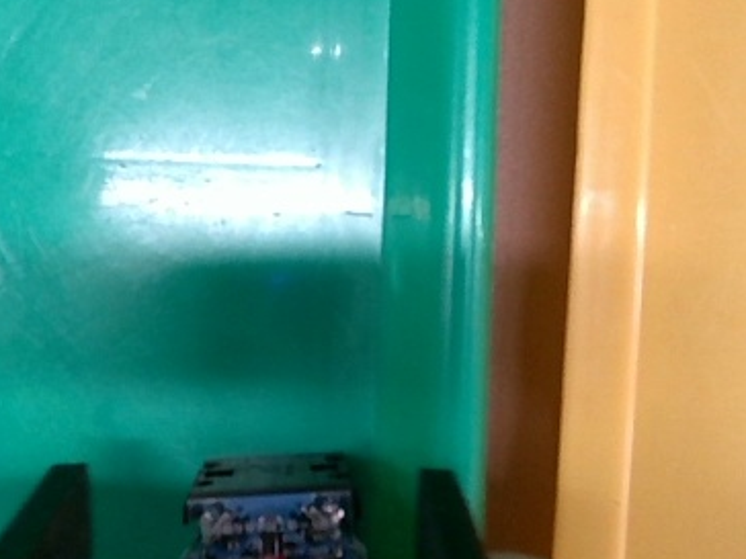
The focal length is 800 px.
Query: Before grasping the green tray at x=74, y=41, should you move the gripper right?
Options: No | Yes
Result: No
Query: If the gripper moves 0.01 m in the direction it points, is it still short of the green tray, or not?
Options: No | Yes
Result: Yes
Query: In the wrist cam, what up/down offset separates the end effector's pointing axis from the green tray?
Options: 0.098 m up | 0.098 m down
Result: 0.098 m up
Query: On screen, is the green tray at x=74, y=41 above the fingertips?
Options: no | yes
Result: yes
